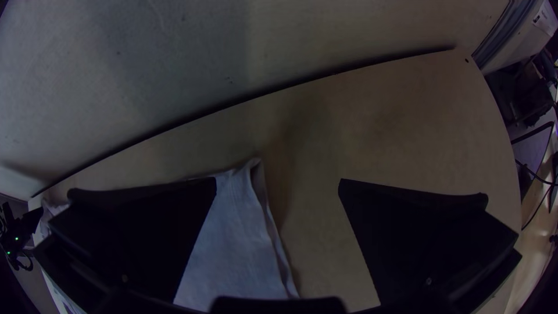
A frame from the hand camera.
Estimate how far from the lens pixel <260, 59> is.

approx. 0.146 metres

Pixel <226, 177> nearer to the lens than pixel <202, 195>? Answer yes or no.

no

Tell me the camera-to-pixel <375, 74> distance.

approx. 0.160 metres

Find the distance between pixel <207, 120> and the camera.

approx. 0.166 metres

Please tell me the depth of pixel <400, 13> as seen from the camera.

approx. 0.120 metres

